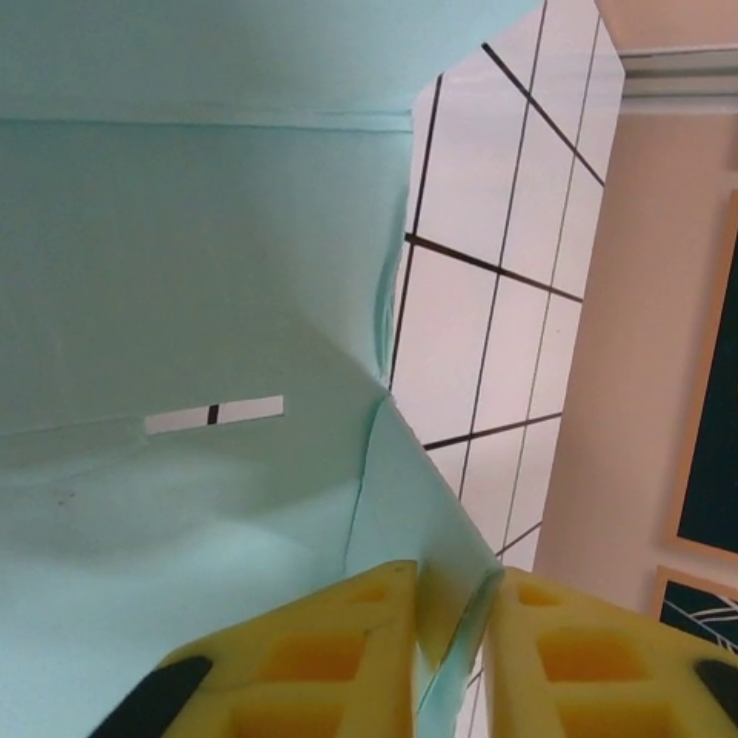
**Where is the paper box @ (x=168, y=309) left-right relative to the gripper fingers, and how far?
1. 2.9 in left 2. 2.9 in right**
1

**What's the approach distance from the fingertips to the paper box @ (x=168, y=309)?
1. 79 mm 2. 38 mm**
1

